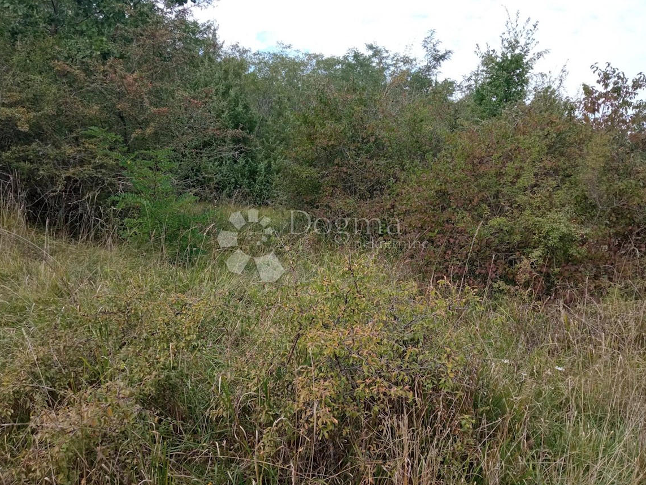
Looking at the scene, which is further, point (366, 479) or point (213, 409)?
point (213, 409)

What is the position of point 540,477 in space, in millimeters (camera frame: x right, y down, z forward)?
(988, 1068, 2034)

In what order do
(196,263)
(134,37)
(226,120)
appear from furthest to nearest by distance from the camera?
(226,120) > (134,37) > (196,263)

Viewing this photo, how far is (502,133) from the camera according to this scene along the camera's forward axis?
18.4 ft

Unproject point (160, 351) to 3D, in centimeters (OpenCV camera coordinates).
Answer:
(-83, 56, 230)

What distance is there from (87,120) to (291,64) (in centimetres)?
1486

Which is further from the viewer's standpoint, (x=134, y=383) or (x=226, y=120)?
(x=226, y=120)

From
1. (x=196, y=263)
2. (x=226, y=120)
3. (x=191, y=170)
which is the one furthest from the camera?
(x=226, y=120)

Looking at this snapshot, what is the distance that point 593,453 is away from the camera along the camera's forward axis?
219 cm

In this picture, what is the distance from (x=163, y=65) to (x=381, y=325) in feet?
19.2

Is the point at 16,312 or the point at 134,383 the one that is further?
the point at 16,312

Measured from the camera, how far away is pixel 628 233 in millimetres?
5003

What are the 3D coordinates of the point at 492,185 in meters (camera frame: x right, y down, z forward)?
(1.85, -0.62, 4.91)

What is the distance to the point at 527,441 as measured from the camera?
230cm

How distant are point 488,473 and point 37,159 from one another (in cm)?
576

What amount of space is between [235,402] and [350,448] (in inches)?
23.4

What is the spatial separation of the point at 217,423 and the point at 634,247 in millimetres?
4654

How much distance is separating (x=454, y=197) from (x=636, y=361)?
2.39m

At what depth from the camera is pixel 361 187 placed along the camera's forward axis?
21.4 ft

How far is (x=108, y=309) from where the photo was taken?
2.66 m

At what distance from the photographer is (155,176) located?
4.71 metres

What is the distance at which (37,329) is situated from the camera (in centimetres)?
276

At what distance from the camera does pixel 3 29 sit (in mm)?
5888
